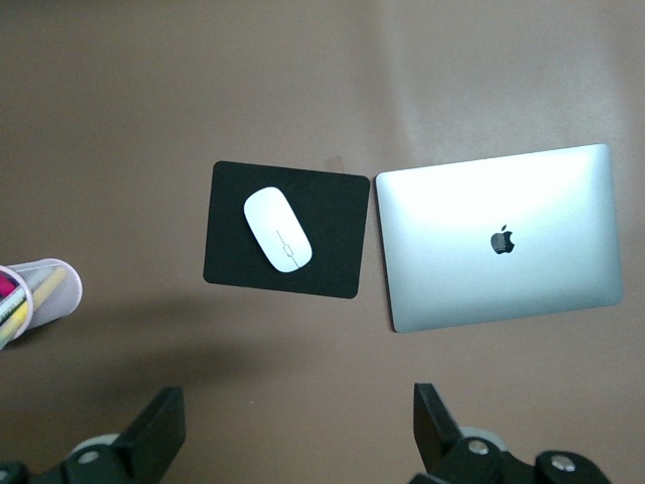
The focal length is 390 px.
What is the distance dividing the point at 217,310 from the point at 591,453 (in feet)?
1.79

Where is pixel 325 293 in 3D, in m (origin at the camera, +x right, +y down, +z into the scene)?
(-0.001, 0.063, 0.520)

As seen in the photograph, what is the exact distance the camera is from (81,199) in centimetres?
51.8

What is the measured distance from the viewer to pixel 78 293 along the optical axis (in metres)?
0.52

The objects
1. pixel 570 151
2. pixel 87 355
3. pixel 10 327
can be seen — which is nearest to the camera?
pixel 10 327

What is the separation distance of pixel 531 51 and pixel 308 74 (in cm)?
28.7

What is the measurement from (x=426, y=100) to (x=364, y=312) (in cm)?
28.8

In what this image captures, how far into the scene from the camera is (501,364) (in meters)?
0.52

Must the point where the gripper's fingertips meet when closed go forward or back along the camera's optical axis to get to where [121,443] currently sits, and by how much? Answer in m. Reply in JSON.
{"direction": "back", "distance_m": 0.050}

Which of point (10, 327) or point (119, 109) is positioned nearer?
point (10, 327)

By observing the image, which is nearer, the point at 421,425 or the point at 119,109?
the point at 421,425

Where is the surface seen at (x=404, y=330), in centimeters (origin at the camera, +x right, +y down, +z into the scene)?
(10.4, 11.0, 51.5)

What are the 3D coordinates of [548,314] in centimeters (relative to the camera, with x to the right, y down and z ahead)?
(29.7, 9.0, 51.7)

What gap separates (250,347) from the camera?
52.6 centimetres

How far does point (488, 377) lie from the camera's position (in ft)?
1.72

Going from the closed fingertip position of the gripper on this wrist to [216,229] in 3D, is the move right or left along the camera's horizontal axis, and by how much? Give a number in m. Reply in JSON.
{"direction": "left", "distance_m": 0.135}

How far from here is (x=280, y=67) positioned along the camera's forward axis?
50.3 centimetres

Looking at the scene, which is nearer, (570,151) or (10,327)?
(10,327)

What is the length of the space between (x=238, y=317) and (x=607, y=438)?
527 mm

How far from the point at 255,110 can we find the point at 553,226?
1.362ft

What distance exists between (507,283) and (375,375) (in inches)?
8.36

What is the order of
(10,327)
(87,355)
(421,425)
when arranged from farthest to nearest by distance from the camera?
(87,355) → (10,327) → (421,425)

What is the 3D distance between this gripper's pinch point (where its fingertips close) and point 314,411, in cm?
40.1

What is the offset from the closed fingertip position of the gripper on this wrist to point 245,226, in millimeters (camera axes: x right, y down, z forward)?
(-95, -89, 351)

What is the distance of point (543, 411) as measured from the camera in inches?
20.71

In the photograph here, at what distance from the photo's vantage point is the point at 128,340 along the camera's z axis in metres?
0.53

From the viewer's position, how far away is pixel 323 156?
509 millimetres
